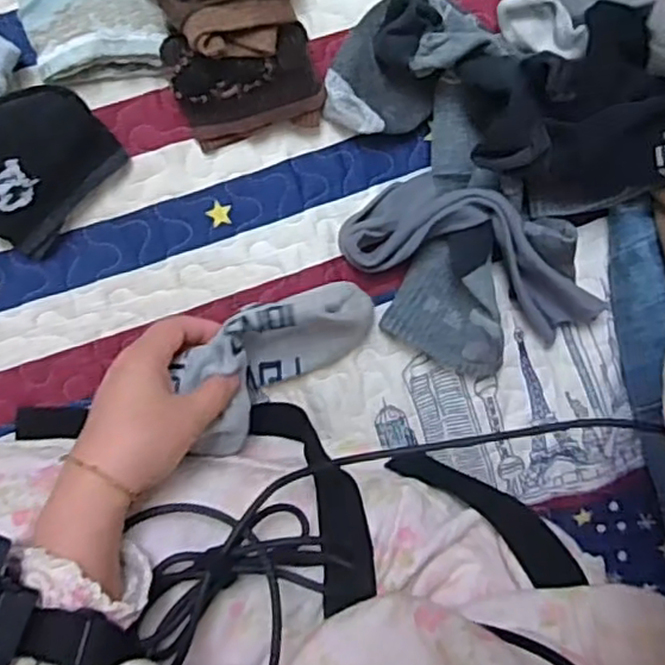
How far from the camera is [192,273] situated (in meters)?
0.493

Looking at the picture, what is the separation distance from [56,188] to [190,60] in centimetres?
11.7

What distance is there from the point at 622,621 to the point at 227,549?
0.722 feet

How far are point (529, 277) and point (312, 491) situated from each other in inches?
7.89

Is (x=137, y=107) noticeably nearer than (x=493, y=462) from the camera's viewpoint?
Yes

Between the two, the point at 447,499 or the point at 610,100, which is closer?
the point at 610,100

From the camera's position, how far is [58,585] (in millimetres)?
348

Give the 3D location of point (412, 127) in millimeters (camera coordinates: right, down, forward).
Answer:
(54, -141, 481)

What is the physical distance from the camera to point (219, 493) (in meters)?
0.453

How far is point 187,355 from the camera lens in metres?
0.456

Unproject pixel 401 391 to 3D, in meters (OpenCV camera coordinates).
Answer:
(0.050, 0.041, 0.531)

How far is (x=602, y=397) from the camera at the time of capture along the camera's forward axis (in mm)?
528

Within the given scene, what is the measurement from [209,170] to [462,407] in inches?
9.73

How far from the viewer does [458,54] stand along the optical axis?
1.436ft

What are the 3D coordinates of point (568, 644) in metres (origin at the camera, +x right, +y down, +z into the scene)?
(0.128, 0.167, 0.409)

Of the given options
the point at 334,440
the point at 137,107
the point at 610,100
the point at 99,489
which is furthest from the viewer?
the point at 334,440

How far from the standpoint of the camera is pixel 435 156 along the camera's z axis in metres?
0.486

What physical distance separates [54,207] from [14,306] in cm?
7.7

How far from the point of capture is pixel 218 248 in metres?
0.493

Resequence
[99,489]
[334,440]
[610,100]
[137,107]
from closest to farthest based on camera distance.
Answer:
[99,489], [610,100], [137,107], [334,440]

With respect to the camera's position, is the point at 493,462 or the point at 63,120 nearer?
the point at 63,120

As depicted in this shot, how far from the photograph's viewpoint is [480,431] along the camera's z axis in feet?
1.741

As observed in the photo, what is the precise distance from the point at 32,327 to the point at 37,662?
0.222 m
